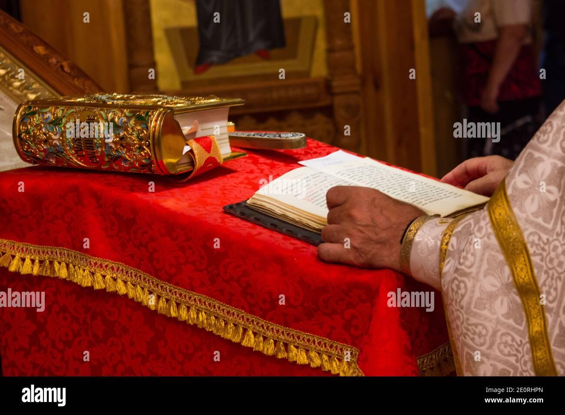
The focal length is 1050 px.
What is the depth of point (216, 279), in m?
1.23
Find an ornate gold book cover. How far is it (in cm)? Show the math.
Position in the image: (116, 133)
Edge pixels: (13, 131), (226, 126)
Apparent span = √((226 - 13)² + (131 - 126)²) = 213 px
Actual span ≈ 27.3 cm
Distance from the camera = focal length × actual span / apparent span = 1050 × 27.3 / 213 = 134.6 cm
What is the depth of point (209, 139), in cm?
136.6
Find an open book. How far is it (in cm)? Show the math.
Position in the image: (353, 170)
Edge pixels: (247, 201), (487, 197)
Apparent span = √((487 - 247)² + (201 - 197)²) = 240 px
Actual span ≈ 29.9 cm
Distance from the camera = focal length × actual span / apparent span = 1050 × 29.9 / 240 = 130.8 cm
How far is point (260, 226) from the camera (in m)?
1.23
